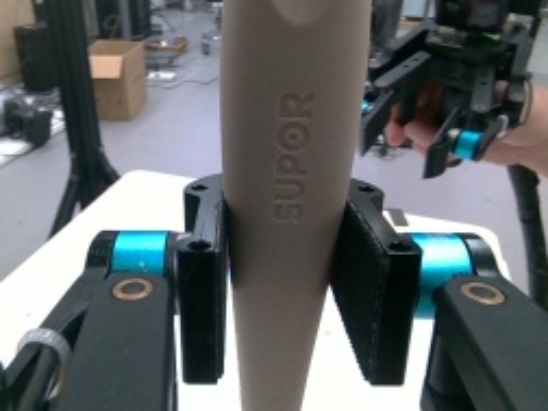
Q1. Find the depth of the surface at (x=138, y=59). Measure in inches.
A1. I'd estimate 105.5 inches.

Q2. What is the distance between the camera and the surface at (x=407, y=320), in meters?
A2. 0.080 meters or so.

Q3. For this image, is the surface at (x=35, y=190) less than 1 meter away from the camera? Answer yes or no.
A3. No.

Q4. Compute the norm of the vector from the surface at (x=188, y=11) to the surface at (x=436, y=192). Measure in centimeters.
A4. Approximately 371.4 centimeters.

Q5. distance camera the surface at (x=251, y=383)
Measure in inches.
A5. I'd say 4.6 inches.

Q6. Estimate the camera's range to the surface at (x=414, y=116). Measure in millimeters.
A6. Around 343 millimeters.

